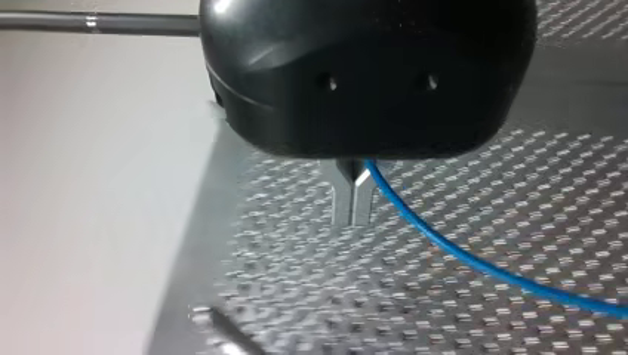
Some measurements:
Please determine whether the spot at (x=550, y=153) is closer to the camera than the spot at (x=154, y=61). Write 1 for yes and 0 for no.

1

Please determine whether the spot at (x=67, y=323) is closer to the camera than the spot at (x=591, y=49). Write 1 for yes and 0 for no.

1

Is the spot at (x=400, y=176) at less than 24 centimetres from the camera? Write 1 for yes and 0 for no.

0

